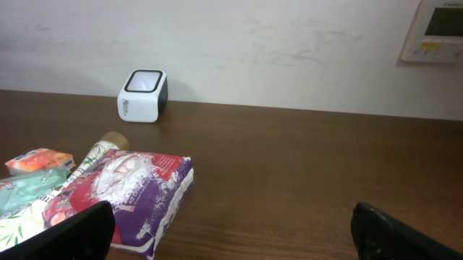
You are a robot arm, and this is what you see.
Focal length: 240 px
How far forward along the gripper's axis does the teal pack sit relative to the gripper's fingertips? (Unit: cm) Answer: about 15.8 cm
Is the teal pack further left than the gripper is? (yes/no) Answer: yes
